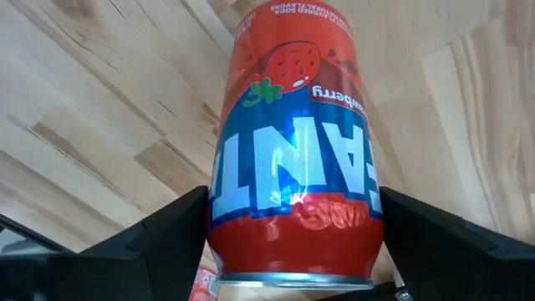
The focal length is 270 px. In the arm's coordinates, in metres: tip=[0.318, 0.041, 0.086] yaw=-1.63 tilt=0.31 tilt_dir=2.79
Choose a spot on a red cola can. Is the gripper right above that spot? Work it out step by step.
Red cola can: pixel (296, 213)
Spot straight below the gripper: (301, 94)
Offset right in the image: about -0.002 m
Offset up in the image: about 0.021 m, ignoring height (the point only appears below the landing spot because of the viewpoint)
Image right, in the arm's axes = (cos(yaw), sin(yaw)) = (cos(-1.63), sin(-1.63)) = (-0.059, -0.998)
Image up, in the arm's axes = (-sin(yaw), cos(yaw)) = (0.998, -0.059)
Move = offset right * image right + offset up * image up = -0.002 * (-0.059, -0.998) + 0.021 * (0.998, -0.059) = (0.021, 0.001) m
Target = tip + move = (0.318, 0.041) + (0.021, 0.001) = (0.339, 0.042) m
Length of the move = sqrt(0.021^2 + 0.001^2) = 0.021 m
Lined up (within 0.02 m)? 0.021 >= 0.02, so no
